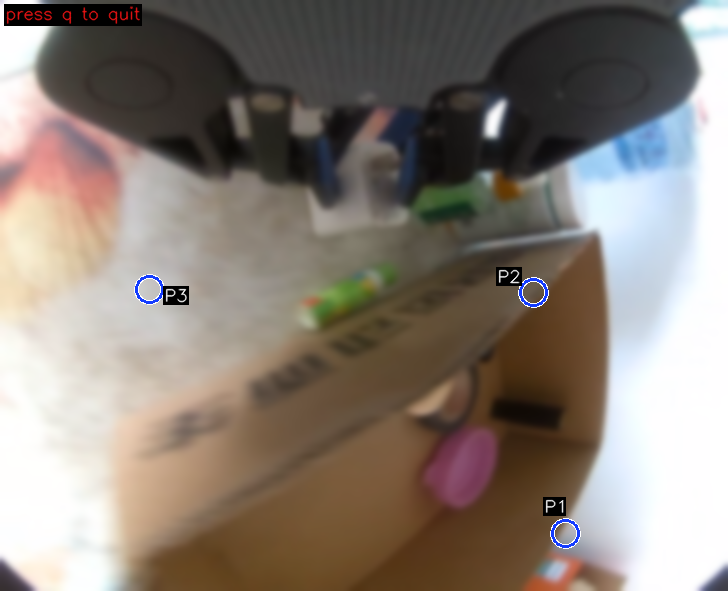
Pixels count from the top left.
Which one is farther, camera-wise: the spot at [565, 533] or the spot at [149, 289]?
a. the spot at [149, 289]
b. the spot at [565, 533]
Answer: b. the spot at [565, 533]
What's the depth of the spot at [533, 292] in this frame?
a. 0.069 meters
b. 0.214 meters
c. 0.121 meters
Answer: c. 0.121 meters
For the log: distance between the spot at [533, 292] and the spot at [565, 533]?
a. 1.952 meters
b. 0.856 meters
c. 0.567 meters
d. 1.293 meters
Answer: d. 1.293 meters
